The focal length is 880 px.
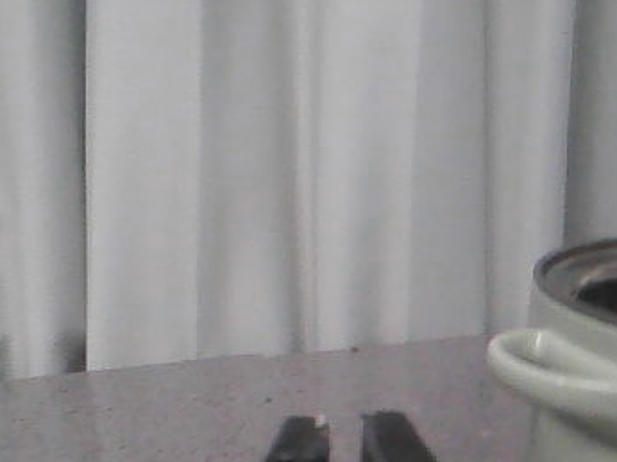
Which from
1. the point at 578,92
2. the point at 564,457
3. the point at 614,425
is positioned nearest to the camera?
the point at 614,425

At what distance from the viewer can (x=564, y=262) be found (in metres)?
0.397

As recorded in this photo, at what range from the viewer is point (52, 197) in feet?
2.081

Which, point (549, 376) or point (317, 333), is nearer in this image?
point (549, 376)

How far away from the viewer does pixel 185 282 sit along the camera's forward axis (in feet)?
2.174

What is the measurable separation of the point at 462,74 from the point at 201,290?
0.264m

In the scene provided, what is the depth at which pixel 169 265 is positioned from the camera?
65.8 centimetres

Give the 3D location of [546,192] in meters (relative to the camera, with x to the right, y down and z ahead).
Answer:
(0.200, -0.032, 0.738)

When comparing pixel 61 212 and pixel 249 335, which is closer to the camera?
pixel 61 212

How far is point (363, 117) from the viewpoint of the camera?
0.678 m

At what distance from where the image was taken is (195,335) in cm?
68.0

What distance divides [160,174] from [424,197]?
0.207 meters

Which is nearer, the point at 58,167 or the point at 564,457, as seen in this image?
the point at 564,457

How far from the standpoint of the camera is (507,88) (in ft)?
2.397

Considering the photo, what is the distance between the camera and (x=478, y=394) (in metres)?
0.600

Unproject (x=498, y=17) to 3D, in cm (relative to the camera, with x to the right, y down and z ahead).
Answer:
(15.5, -17.4, 72.4)

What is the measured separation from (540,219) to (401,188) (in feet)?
0.446

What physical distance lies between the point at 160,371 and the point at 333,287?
0.496 ft

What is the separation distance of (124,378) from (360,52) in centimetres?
29.7

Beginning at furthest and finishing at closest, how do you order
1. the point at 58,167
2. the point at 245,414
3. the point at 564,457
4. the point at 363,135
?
the point at 363,135, the point at 58,167, the point at 245,414, the point at 564,457

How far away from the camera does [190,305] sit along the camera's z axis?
0.669 metres

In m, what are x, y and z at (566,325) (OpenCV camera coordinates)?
(0.090, 0.033, 0.305)

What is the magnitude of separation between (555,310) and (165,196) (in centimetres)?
38.6
